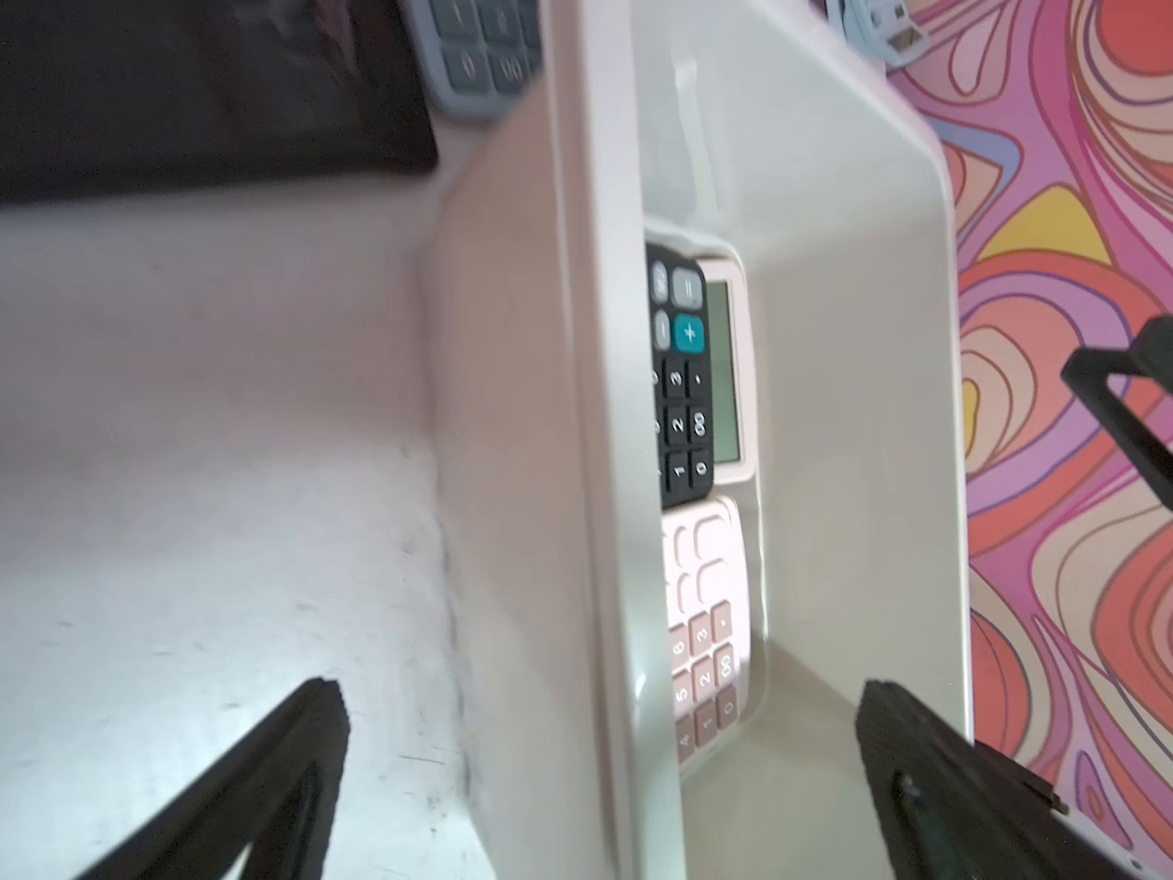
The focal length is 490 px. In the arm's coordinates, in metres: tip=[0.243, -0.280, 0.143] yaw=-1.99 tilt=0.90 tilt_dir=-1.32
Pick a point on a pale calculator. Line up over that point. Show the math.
Pale calculator: pixel (726, 365)
Where the gripper would land: (620, 707)
Offset right in the image ≈ 0.163 m
Offset up in the image ≈ 0.092 m
Image right, in the arm's axes = (cos(yaw), sin(yaw)) = (cos(-1.99), sin(-1.99)) = (-0.407, -0.913)
Image up, in the arm's axes = (-sin(yaw), cos(yaw)) = (0.913, -0.407)
Move = offset right × image right + offset up × image up = 0.163 × (-0.407, -0.913) + 0.092 × (0.913, -0.407) = (0.018, -0.186) m
New position = tip + move = (0.243, -0.280) + (0.018, -0.186) = (0.261, -0.466) m
Length of the move = √(0.018² + (-0.186)²) = 0.187 m
Already lined up (within 0.02 m)? 0.187 ≥ 0.02, so no
